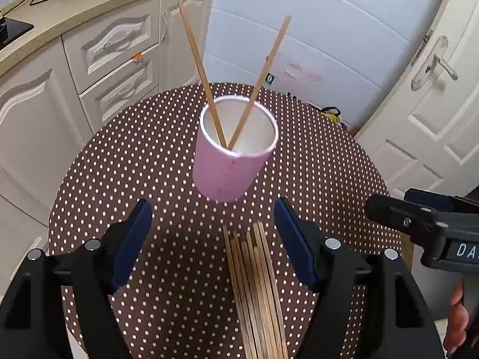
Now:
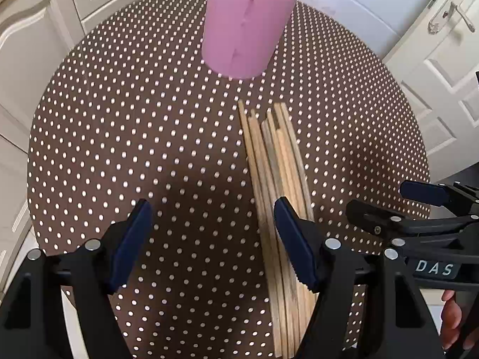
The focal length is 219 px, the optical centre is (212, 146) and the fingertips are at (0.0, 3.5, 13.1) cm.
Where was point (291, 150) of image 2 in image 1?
[264, 262]
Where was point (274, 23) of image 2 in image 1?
[251, 172]
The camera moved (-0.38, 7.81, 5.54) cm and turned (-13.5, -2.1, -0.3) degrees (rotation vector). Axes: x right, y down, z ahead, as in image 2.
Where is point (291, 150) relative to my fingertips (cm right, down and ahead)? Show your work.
Match in image 1: (264, 262)
Lens distortion: too large to triangulate
Depth ≈ 19.6 cm
Right of the camera ≈ 7.4 cm
Down from the camera ≈ 0.4 cm
Offset = (right, down, depth) - fingertips = (7.4, 0.4, 19.6) - (0.0, 3.5, 13.1) = (7.4, -3.1, 6.5) cm
Between the fingers? no
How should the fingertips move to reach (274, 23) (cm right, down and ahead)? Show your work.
Match in image 1: (251, 172)
Lens distortion: too large to triangulate
Depth ≈ 15.7 cm
Right of the camera ≈ 5.2 cm
Down from the camera ≈ -10.4 cm
Offset = (right, down, depth) - fingertips = (5.2, -10.4, 15.7) - (0.0, 3.5, 13.1) = (5.2, -13.9, 2.6) cm
Between the fingers? no
